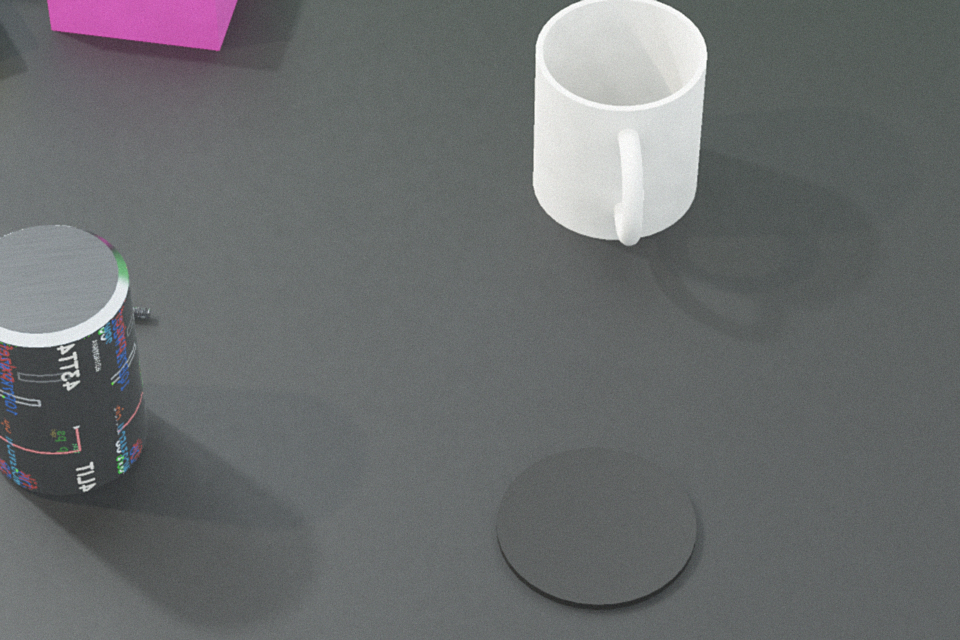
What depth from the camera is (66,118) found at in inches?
59.43

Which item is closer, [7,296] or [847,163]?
[7,296]

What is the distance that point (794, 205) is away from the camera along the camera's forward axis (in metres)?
1.467

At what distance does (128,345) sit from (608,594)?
241mm

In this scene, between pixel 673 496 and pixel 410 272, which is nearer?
pixel 673 496

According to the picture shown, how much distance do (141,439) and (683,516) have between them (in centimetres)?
25.3

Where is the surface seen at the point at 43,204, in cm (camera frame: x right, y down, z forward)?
(-22.0, -5.8, 146.7)

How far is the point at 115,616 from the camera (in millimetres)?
1294

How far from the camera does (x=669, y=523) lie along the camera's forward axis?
1.325 m

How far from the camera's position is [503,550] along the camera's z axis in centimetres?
131.4

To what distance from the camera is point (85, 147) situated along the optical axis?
149.5cm

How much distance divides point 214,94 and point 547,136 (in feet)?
0.652

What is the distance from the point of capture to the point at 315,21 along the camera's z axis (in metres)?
1.560

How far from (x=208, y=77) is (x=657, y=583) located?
15.86 inches

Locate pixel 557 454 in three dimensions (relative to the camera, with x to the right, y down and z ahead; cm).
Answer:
(3.6, 6.3, 135.2)

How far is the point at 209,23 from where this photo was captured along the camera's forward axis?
60.29 inches

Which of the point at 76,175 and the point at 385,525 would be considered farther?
the point at 76,175
